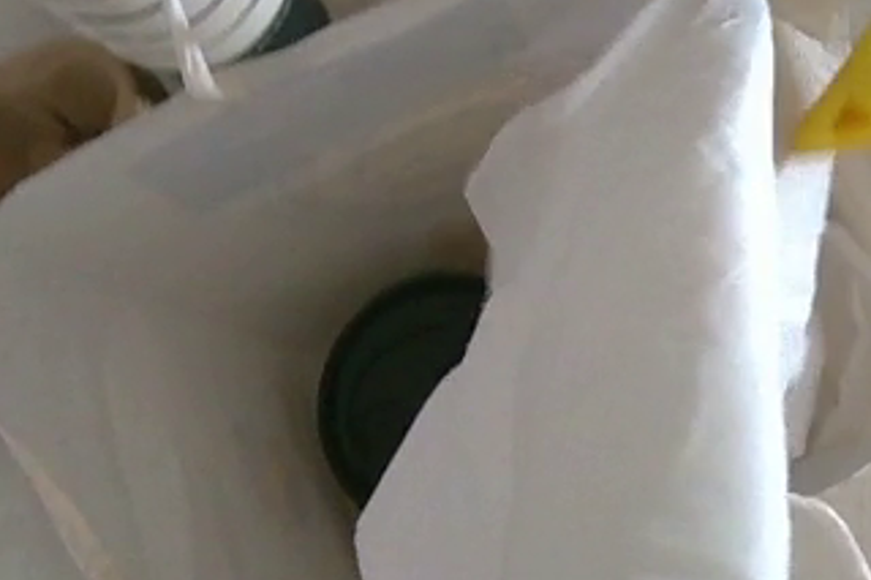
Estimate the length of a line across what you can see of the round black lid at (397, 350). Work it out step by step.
True size: about 7.0 cm
Opposite edges: (327, 457), (447, 275)
Size in pixels = sqrt((447 - 327)^2 + (457 - 275)^2) = 218 px
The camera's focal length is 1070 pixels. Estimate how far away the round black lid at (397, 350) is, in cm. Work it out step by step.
Distance = focal length * true size / size in pixels = 1070 * 7.0 / 218 = 34.4 cm
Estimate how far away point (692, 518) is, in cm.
7.1
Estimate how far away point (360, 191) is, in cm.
31.3
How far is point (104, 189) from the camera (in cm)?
25.4
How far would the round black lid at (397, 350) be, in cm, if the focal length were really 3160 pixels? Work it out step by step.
Distance = focal length * true size / size in pixels = 3160 * 7.0 / 218 = 101.5 cm
